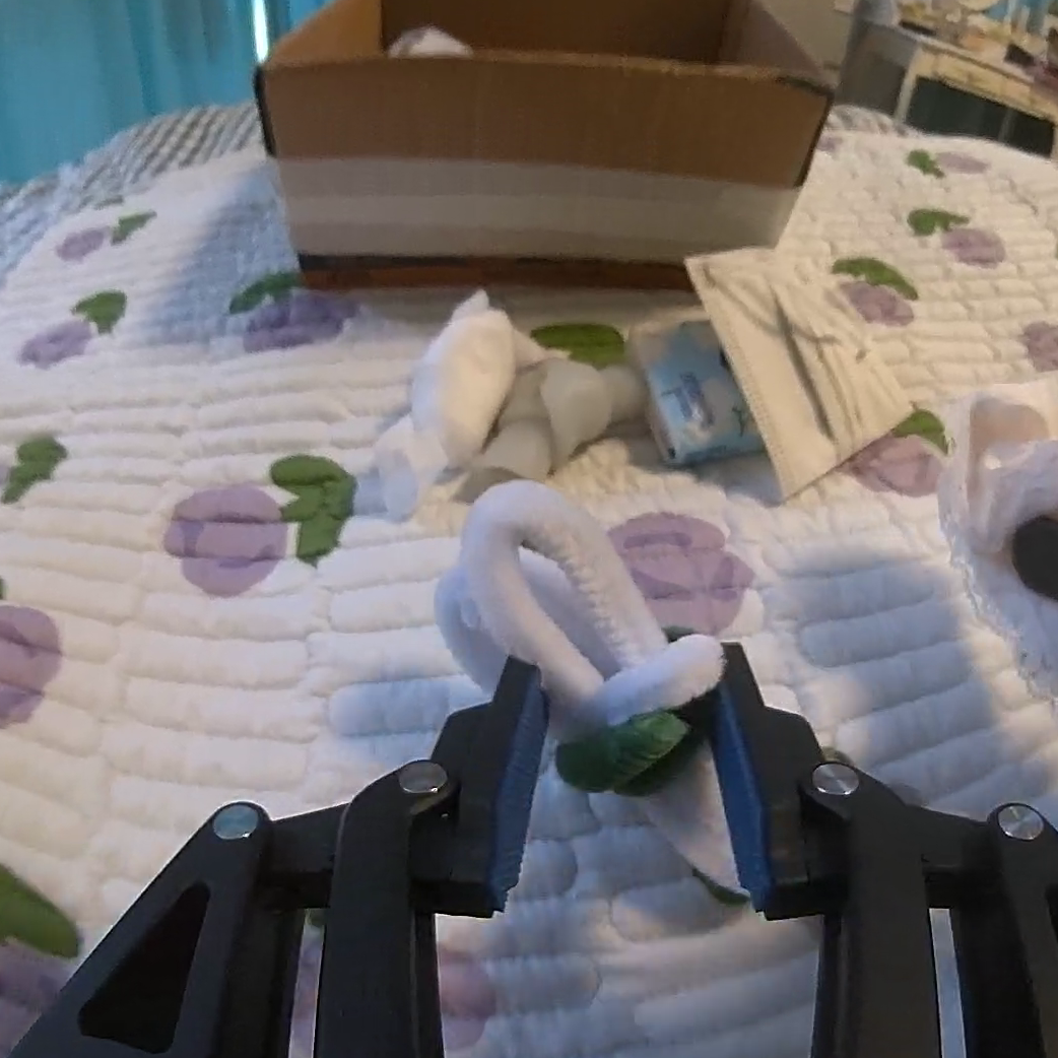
Input: At which pixel can you see the open cardboard box, and how far away, in cm?
Output: (542, 125), 19.1 cm
Input: Where in the image do you see a white knot, and how far from the camera (in cm)?
Output: (563, 592), 11.9 cm
